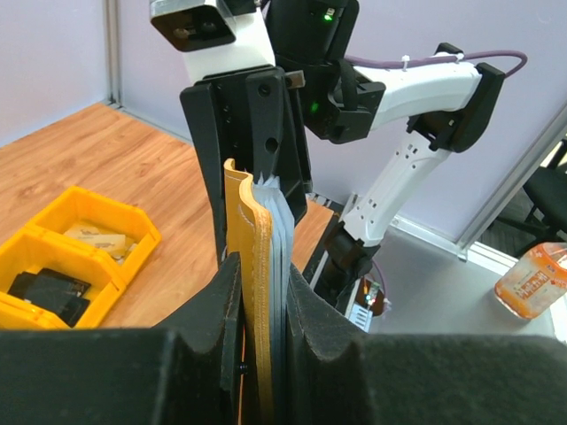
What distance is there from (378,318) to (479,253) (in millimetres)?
386

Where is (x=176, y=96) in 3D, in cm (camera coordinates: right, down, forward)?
(-29.1, -31.4, 103.1)

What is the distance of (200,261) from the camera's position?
717 millimetres

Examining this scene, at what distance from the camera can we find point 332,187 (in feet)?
3.322

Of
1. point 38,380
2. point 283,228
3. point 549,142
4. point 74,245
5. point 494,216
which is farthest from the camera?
point 494,216

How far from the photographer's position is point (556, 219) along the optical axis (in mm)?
2035

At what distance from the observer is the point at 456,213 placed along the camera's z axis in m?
0.917

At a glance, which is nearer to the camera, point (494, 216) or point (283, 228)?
point (283, 228)

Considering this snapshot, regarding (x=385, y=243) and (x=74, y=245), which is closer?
(x=74, y=245)

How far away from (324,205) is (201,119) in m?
0.758

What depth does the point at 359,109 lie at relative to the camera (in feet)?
1.170

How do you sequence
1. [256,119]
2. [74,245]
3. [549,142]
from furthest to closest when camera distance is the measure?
[549,142] > [74,245] > [256,119]

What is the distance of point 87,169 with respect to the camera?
822 millimetres

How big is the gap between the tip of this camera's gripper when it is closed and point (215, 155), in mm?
113

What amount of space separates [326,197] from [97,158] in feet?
1.876

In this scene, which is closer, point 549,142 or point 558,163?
point 549,142

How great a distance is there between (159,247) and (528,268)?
2.373 ft

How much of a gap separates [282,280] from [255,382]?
0.088ft

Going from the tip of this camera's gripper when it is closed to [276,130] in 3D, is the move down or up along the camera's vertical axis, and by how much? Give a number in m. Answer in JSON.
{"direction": "up", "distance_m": 0.070}

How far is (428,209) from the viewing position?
0.938 metres

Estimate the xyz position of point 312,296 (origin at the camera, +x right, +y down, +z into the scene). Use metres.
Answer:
(0.008, 0.023, 0.104)

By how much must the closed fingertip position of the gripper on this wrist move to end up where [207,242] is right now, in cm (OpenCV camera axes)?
(-14.5, 3.9, 60.8)

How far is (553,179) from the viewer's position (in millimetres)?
2282

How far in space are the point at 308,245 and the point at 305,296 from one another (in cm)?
72.2

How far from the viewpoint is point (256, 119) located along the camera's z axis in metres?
0.233

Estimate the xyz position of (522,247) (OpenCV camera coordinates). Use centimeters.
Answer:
(147.0, 21.6, 239.7)

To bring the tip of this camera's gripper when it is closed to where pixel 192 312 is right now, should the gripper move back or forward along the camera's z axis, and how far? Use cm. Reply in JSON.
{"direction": "back", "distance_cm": 5.8}
